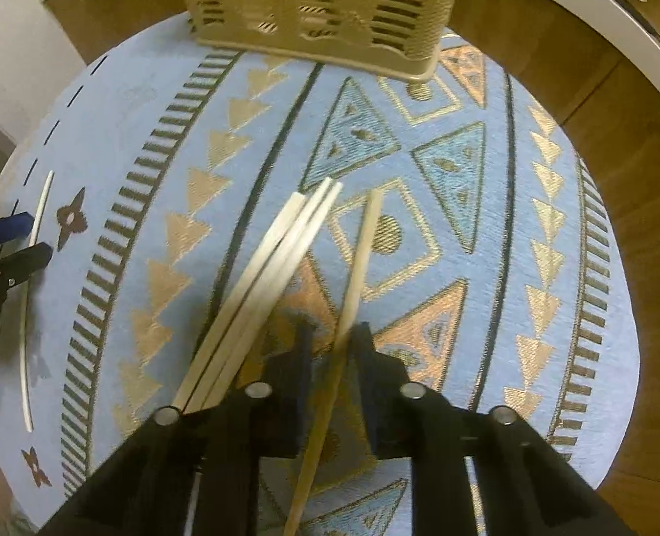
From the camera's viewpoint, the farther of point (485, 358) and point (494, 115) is point (494, 115).
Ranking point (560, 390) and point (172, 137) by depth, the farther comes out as point (172, 137).
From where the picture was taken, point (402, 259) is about 140 millimetres away.
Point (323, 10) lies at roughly 126 millimetres from the camera.
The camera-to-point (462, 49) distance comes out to 175 millimetres.
